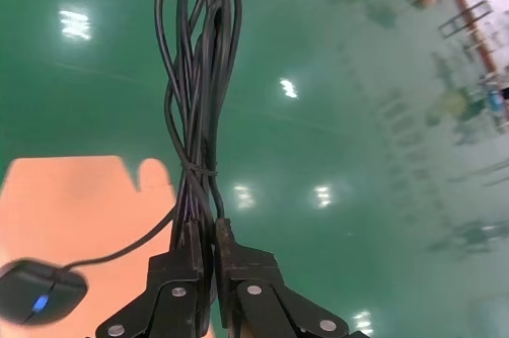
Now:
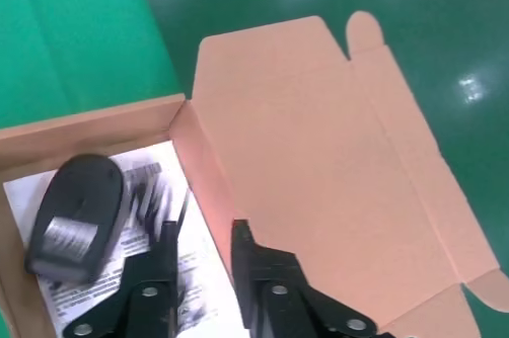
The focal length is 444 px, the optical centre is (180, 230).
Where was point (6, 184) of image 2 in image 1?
out of view
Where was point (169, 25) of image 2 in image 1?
[3, 132]
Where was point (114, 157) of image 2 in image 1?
out of view
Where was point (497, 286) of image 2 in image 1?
out of view
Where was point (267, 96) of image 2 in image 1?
[61, 211]
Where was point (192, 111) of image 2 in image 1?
out of view
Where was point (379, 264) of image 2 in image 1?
out of view
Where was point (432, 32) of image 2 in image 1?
[225, 174]
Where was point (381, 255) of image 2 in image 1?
out of view
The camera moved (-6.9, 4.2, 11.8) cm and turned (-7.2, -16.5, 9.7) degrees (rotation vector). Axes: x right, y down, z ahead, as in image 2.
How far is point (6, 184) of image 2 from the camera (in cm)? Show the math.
In image 1: out of view, so can't triangulate
Depth ~ 33.3 cm
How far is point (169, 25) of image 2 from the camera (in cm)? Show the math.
In image 1: (3, 132)
Lens distortion: small
Corrected for the turn = (3, 132) rotated by (7.2, 16.5, -9.7) degrees = (118, 101)
Shift in y = 101 - 25 = 76 px
Pixels from centre = 101 - 230 = -129 px
Depth = (focal length * move down - pixels from centre * move ahead) / shift = (444 * 4.2 - (-129) * 11.8) / 76 = (1864.8 - (-1522.2)) / 76 = 3387 / 76 = 44.6 cm
